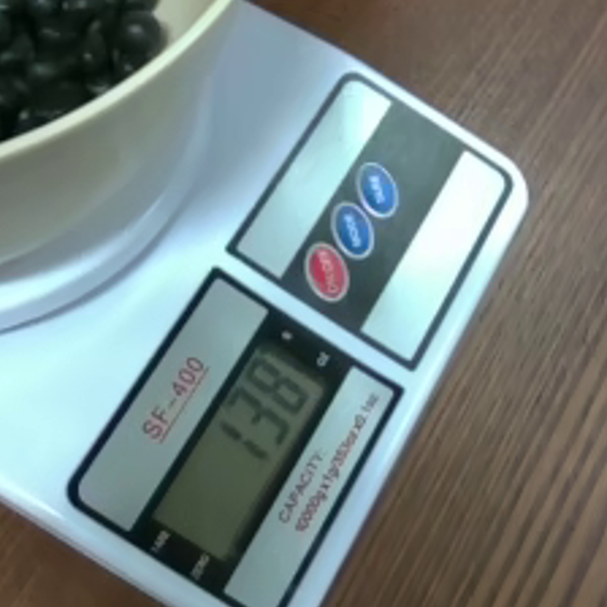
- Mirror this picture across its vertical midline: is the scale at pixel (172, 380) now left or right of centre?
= right
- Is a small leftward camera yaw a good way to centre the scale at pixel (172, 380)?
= yes
